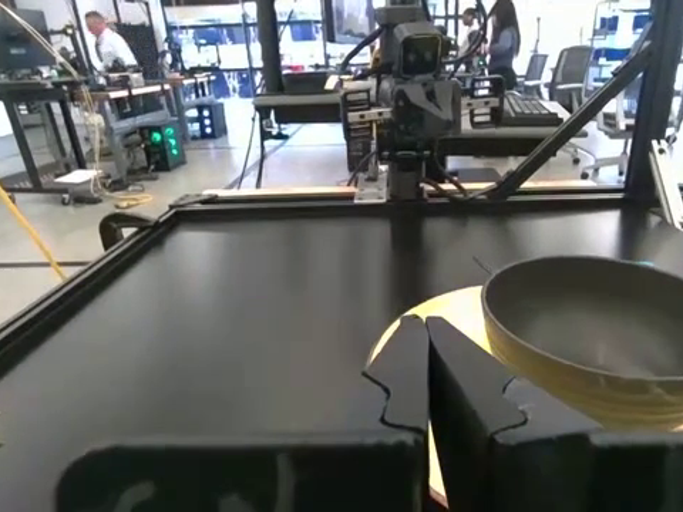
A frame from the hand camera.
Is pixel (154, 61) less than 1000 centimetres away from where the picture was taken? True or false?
True.
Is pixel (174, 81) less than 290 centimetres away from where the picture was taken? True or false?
False.
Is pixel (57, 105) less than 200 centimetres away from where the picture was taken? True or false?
False.
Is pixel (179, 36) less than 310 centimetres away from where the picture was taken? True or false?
False.
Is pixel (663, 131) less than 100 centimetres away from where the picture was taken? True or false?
True.
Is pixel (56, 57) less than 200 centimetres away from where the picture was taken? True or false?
False.
